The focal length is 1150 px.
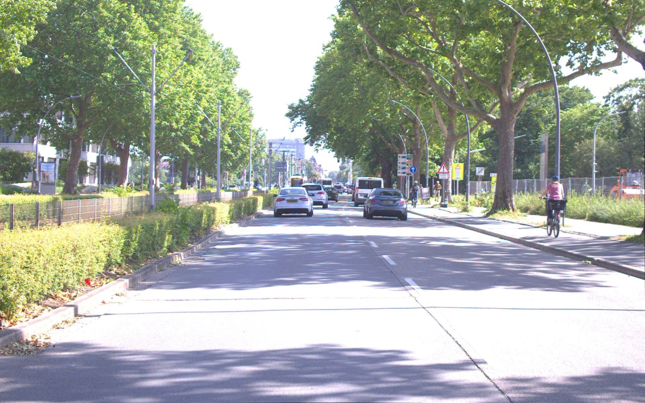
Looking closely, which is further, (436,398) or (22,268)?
(22,268)

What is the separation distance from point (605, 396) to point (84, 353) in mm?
4755

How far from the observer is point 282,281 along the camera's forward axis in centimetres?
1827

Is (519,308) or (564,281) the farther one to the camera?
(564,281)

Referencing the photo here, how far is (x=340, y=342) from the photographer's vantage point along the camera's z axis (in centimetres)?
1119

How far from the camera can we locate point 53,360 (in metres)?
10.2

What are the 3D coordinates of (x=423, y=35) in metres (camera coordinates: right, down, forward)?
(5.05, -7.91, 56.53)

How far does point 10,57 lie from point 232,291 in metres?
44.7

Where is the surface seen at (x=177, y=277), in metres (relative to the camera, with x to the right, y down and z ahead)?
(-2.46, 1.36, 19.74)

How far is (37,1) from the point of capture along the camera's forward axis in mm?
55409

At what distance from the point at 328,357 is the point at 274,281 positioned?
8.11 metres

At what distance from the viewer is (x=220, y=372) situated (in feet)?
31.4

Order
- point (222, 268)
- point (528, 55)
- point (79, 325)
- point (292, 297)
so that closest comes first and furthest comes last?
point (79, 325)
point (292, 297)
point (222, 268)
point (528, 55)

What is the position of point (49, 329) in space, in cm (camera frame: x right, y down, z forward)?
(-276, 135, 1174)

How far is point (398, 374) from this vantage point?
9.39 metres

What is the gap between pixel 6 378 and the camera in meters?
9.05

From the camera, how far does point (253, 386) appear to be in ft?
29.0

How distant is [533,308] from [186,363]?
20.8 feet

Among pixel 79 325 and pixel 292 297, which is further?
pixel 292 297

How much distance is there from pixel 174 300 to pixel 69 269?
2137 mm

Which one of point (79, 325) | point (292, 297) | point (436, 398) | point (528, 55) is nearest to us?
point (436, 398)

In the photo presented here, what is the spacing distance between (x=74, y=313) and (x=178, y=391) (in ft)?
15.4

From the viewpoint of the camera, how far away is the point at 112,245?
16521 mm
